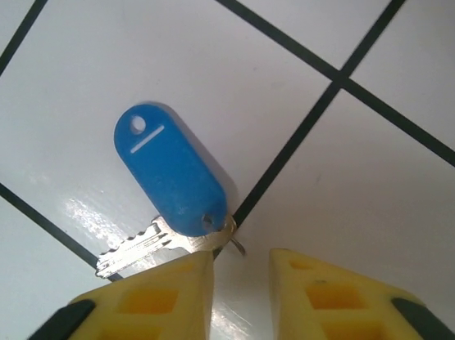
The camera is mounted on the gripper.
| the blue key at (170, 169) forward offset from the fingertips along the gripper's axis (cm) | 2.3 |
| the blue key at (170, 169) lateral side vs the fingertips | left |
